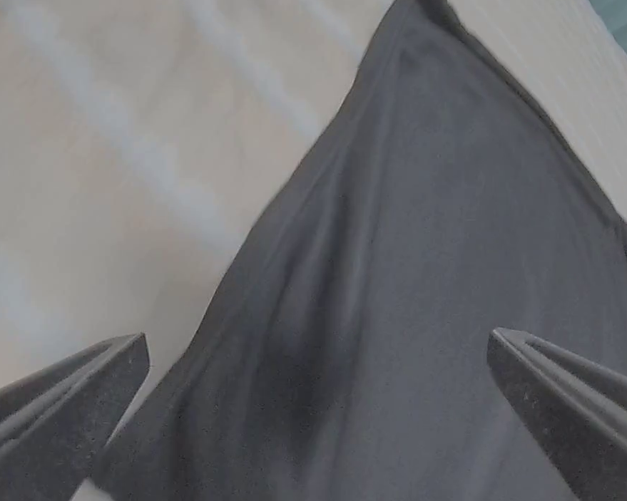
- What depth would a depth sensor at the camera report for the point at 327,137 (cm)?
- From the lens, the point at 327,137 is about 18.6 cm away.
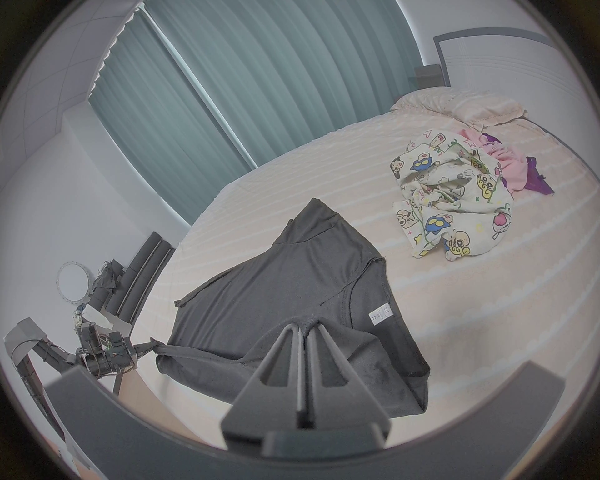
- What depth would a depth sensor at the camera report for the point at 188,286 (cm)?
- From the lens, the point at 188,286 is about 51.0 cm away.
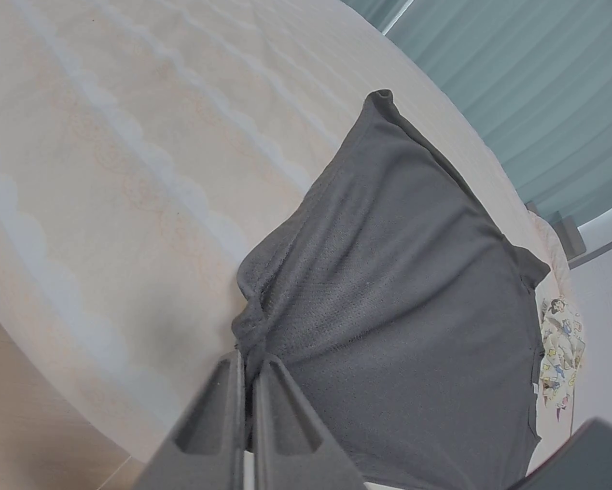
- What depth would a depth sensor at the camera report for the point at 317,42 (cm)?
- From the lens, the point at 317,42 is about 34.9 cm away.
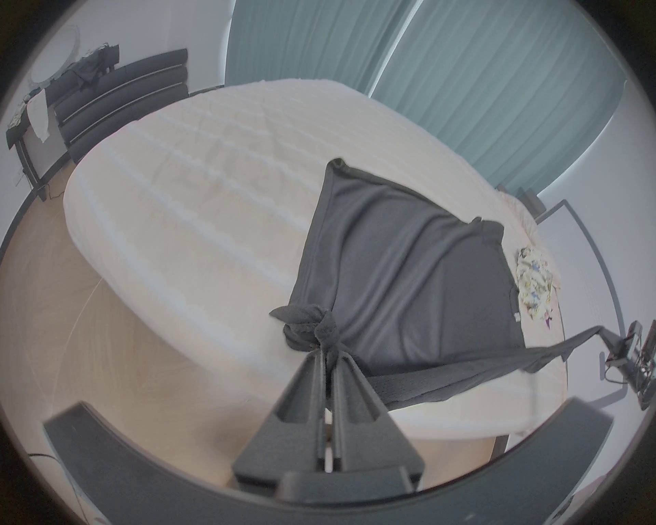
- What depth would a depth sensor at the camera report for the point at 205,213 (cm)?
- From the lens, the point at 205,213 is about 18.3 cm away.
